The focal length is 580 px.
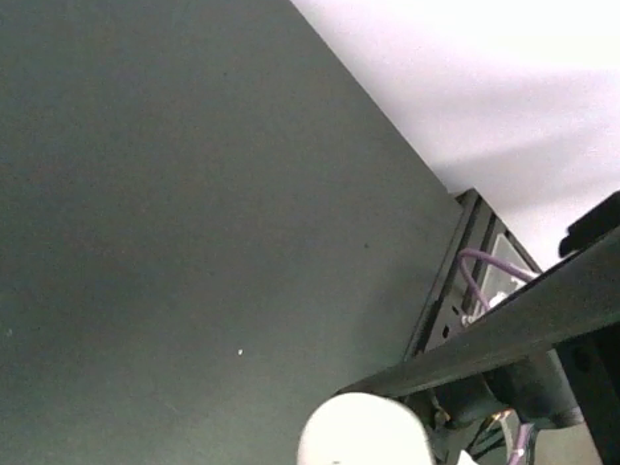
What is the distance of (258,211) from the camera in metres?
0.454

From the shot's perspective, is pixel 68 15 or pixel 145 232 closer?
pixel 145 232

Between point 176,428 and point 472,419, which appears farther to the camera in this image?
point 472,419

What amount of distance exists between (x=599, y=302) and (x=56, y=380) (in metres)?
0.268

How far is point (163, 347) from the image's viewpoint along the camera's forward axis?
0.346 m

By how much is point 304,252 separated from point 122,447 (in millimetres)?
213

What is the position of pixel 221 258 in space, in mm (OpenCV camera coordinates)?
(-62, 19, 407)

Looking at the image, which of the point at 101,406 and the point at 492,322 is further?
the point at 101,406

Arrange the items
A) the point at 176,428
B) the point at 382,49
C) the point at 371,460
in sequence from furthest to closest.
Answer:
1. the point at 382,49
2. the point at 176,428
3. the point at 371,460

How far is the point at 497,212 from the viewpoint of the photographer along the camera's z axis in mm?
723

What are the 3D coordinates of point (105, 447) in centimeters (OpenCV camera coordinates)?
(-10.7, 11.3, 29.8)

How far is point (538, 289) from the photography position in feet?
0.436

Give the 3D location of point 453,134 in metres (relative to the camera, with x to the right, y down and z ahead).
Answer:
(0.172, -0.116, 0.690)

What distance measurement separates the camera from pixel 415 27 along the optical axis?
25.28 inches

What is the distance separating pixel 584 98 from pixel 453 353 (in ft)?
1.850

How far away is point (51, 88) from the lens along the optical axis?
379mm

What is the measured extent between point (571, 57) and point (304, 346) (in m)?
0.418

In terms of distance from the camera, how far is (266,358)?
0.394 metres

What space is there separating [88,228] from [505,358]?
28.3 centimetres

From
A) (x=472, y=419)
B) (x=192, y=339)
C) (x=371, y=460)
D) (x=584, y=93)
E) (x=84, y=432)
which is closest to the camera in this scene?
(x=371, y=460)

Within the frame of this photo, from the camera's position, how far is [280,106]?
535 millimetres

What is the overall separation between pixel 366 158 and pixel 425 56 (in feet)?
0.507

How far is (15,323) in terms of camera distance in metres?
0.298
